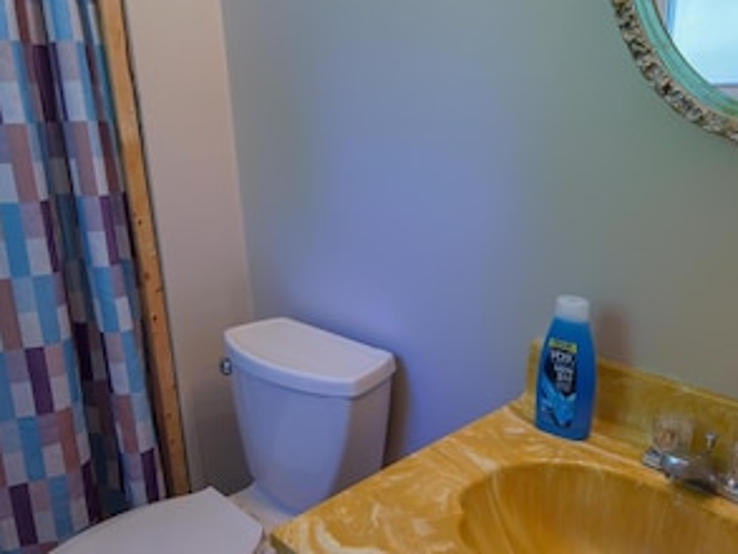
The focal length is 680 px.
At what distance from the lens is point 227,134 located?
164cm

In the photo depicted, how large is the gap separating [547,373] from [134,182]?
1.00m

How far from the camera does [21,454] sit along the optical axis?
1552mm

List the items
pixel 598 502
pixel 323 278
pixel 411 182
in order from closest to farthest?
pixel 598 502
pixel 411 182
pixel 323 278

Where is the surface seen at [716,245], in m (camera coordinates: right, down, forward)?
(0.45, -0.04, 0.90)

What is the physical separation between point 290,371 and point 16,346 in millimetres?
661

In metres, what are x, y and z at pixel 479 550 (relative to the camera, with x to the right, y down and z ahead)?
(0.14, 0.36, 0.87)

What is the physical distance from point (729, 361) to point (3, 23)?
56.4 inches

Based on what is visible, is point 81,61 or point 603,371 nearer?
point 603,371

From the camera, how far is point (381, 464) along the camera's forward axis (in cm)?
143

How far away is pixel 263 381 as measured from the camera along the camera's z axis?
138 centimetres

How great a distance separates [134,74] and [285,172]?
0.38 meters

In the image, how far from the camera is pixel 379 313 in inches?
54.5

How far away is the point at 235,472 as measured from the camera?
6.00 ft

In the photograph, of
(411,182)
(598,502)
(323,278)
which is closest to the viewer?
(598,502)

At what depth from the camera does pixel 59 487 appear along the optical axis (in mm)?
1596

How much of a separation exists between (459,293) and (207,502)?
0.72 m

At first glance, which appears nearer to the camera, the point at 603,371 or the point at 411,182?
the point at 603,371

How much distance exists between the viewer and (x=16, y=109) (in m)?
1.42

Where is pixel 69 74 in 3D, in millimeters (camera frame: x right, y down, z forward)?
(-614, -409, 1422)

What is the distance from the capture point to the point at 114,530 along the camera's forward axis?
136cm

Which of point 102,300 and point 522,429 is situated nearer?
point 522,429

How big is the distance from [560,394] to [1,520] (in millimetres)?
1341
